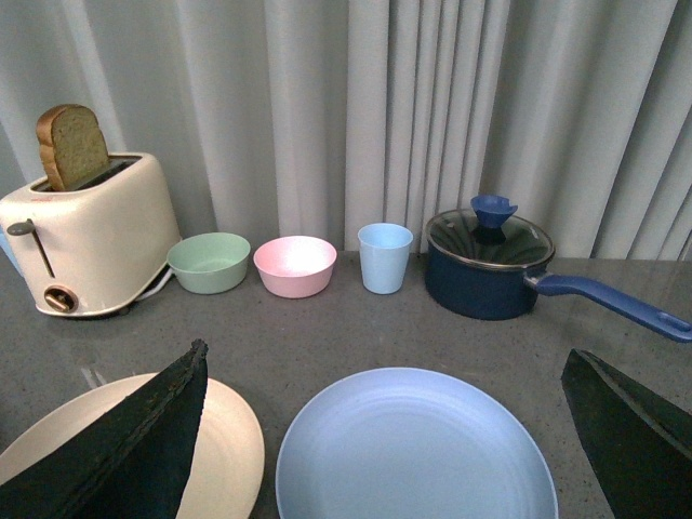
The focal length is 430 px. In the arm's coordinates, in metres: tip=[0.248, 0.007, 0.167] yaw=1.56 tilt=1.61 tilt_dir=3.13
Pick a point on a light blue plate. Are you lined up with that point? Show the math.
Light blue plate: at (395, 442)
Going straight down, the gripper lands: below the picture
Gap right in the picture ~ 0.029 m
Gap up in the picture ~ 0.198 m
Picture right, in the arm's axes = (cos(yaw), sin(yaw)) = (cos(1.56), sin(1.56)) = (0.011, 1.000)
Picture up, in the arm's axes = (-sin(yaw), cos(yaw)) = (-1.000, 0.011)
Move = gap right * picture right + gap up * picture up = 0.029 * (0.011, 1.000) + 0.198 * (-1.000, 0.011) = (-0.198, 0.031) m
Target = tip + move = (0.248, 0.007) + (-0.198, 0.031) = (0.050, 0.038) m
Length of the move = sqrt((-0.198)**2 + 0.031**2) = 0.200 m
Lined up (within 0.02 m)? 0.200 >= 0.02, so no
